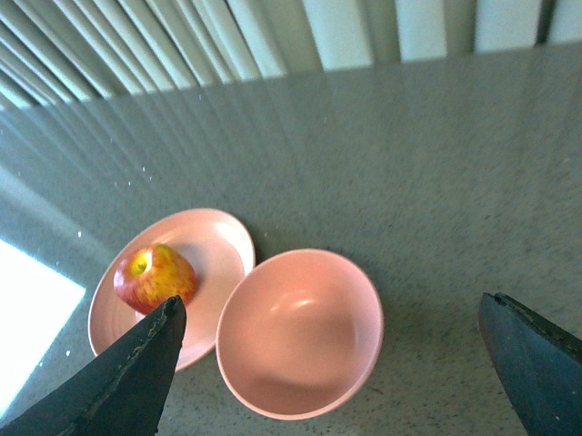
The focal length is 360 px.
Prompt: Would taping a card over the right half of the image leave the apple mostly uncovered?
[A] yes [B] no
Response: [A]

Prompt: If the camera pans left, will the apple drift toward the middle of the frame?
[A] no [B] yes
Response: [B]

